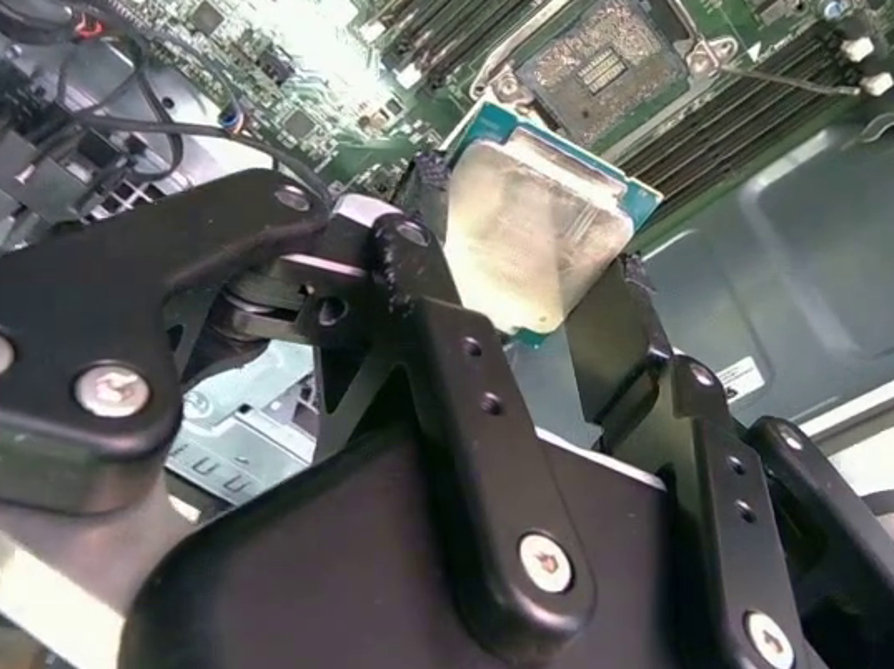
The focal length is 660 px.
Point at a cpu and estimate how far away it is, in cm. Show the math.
Location: (535, 238)
Edges: (446, 184), (601, 273)
Apparent size = sqrt((601 - 446)**2 + (273 - 184)**2) = 179 px
Actual size ~ 4.1 cm
Depth = focal length * actual size / apparent size = 660 * 4.1 / 179 = 15.1 cm
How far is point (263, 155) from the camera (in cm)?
33.3
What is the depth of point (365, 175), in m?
0.33
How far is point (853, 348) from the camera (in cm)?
22.6
